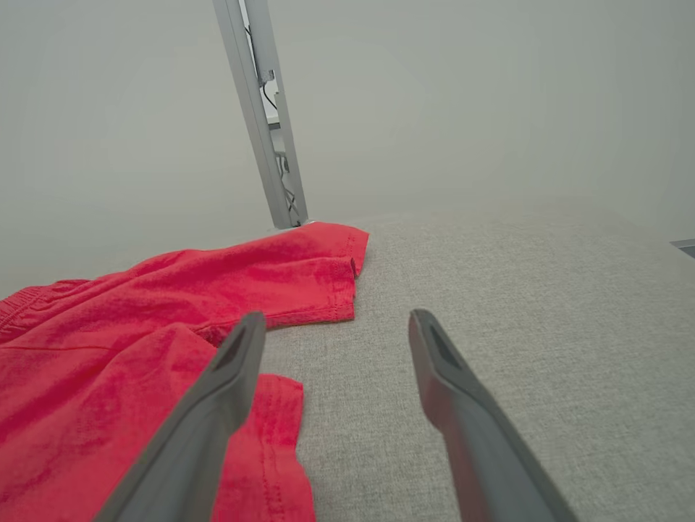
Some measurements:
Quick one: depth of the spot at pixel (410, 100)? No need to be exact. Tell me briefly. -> Measured from the camera, the spot at pixel (410, 100) is 60 cm away.
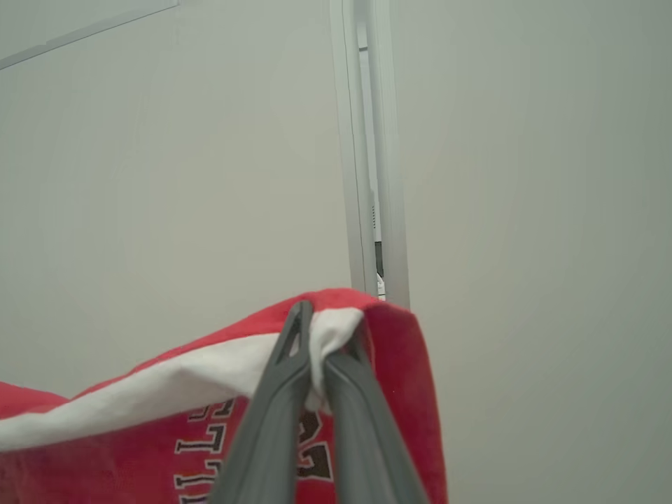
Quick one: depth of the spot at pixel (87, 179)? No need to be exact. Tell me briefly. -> Measured from the camera, the spot at pixel (87, 179) is 57 cm away.
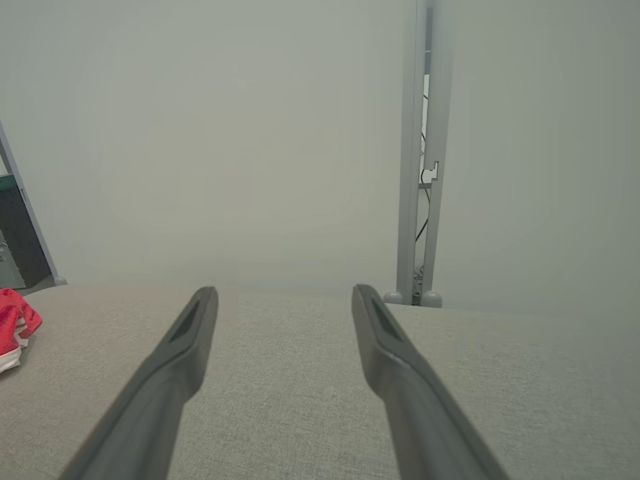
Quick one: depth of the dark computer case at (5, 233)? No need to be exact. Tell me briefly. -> Measured from the camera, the dark computer case at (5, 233) is 118 cm away.
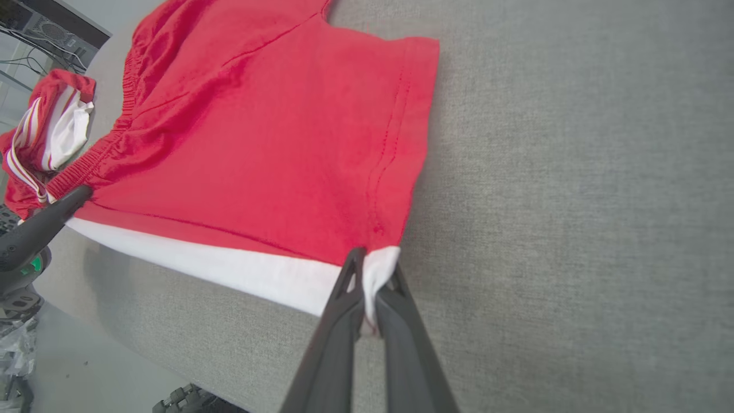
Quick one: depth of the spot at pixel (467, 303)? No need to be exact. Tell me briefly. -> Measured from the camera, the spot at pixel (467, 303) is 13 cm away.
